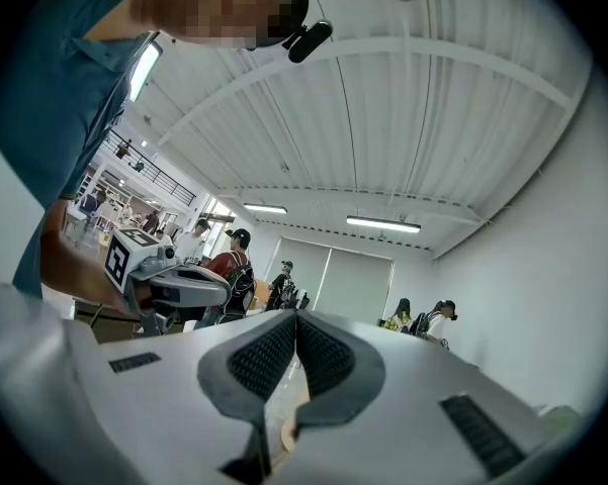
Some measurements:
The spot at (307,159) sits 73.5 inches from the camera.
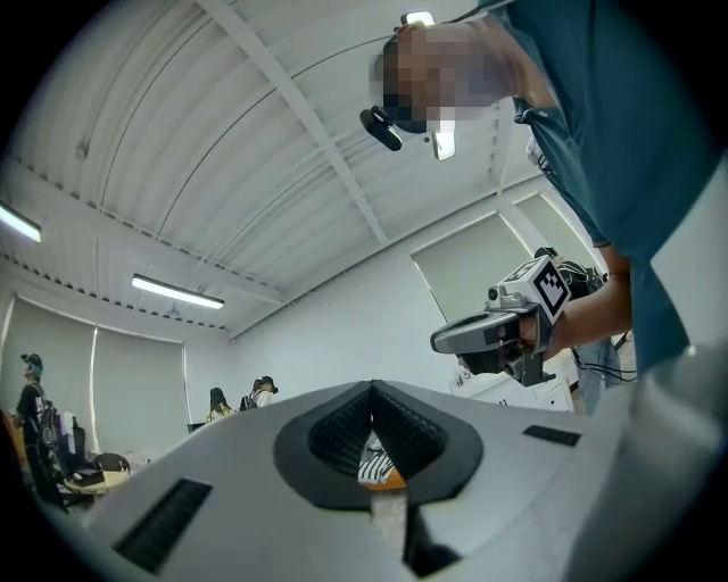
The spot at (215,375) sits 96.1 inches from the camera.
